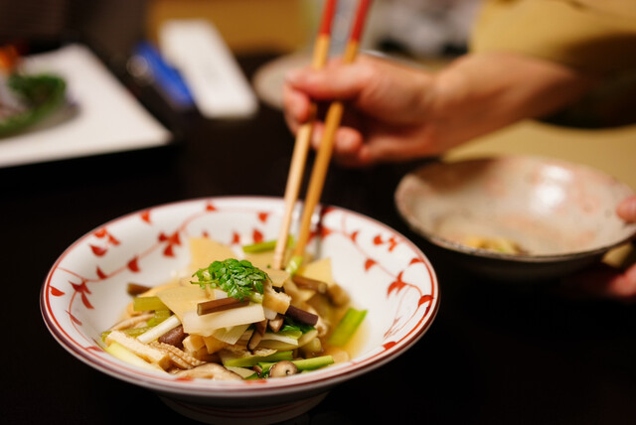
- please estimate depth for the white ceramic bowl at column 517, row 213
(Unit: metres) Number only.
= 0.661
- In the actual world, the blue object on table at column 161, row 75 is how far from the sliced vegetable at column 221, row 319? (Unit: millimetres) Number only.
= 483
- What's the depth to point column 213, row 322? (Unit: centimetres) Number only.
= 46.4
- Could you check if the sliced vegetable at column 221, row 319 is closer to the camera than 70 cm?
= yep
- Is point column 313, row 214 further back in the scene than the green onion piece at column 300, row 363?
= yep
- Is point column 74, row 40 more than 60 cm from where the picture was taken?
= yep
